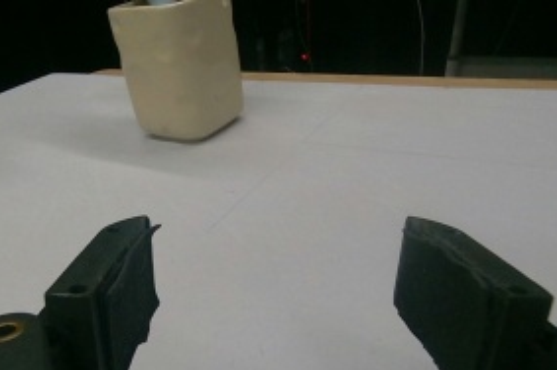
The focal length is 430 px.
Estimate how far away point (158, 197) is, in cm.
29.5
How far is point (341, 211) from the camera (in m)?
0.25
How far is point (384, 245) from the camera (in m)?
0.22
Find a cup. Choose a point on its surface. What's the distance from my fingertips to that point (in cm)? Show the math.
Where the fingertips would meet: at (275, 261), depth ~ 11.2 cm
Cup: at (176, 67), depth ~ 32.4 cm
Forward = object depth - fingertip depth = 32.4 - 11.2 = 21.2 cm
Right of the fingertips ~ -5.8 cm
Down from the fingertips ~ -13.4 cm
Distance = sqrt(forward**2 + right**2 + down**2) = sqrt(21.2**2 + (-5.8)**2 + (-13.4)**2) = 25.7 cm
